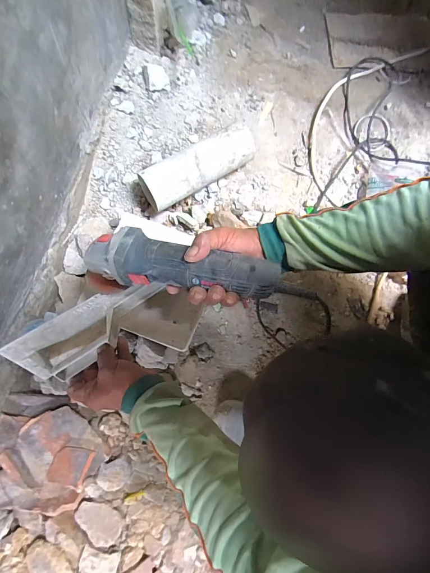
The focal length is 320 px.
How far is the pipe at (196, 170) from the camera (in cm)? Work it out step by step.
Edge pixels: (144, 195), (252, 135)
Physical size ≈ 26.3 cm
Apparent size = √((252 − 144)² + (195 − 135)²) = 124 px
Depth = focal length × physical size / apparent size = 320 × 26.3 / 124 = 67.9 cm
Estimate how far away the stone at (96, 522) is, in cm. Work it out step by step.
Edge pixels: (75, 521), (124, 521)
Physical size ≈ 8.2 cm
Apparent size = 124 − 75 = 49 px
Depth = focal length × physical size / apparent size = 320 × 8.2 / 49 = 53.6 cm
